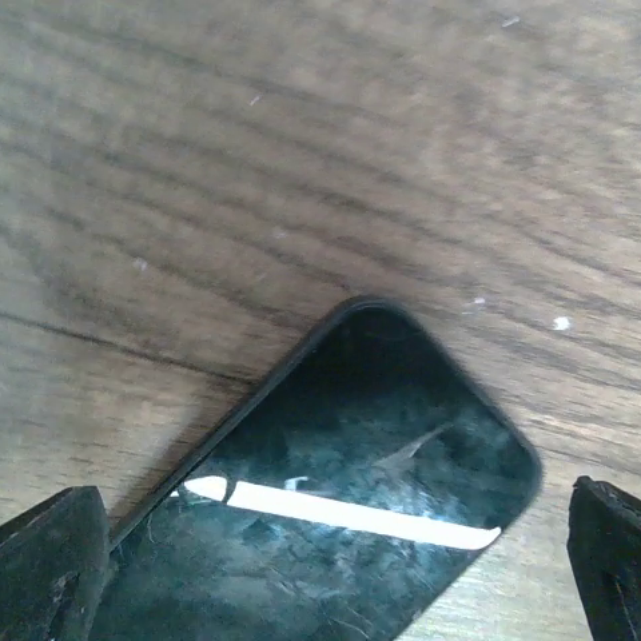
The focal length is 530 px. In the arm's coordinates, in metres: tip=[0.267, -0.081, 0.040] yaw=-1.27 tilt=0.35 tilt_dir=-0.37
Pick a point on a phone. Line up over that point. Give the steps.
Phone: at (345, 494)
Spot straight below the gripper: (310, 455)
Error right in the image ≈ 0.009 m
Error up in the image ≈ -0.012 m
Image right, in the arm's axes = (cos(yaw), sin(yaw)) = (cos(-1.27), sin(-1.27)) = (0.296, -0.955)
Image up, in the arm's axes = (-sin(yaw), cos(yaw)) = (0.955, 0.296)
Move = error right · image right + error up · image up = 0.009 · (0.296, -0.955) + (-0.012) · (0.955, 0.296) = (-0.009, -0.012) m
New position = tip + move = (0.267, -0.081) + (-0.009, -0.012) = (0.258, -0.093) m
Distance to move = √((-0.009)² + (-0.012)²) = 0.015 m
Lined up to begin with (within 0.02 m)? 0.015 < 0.02, so yes
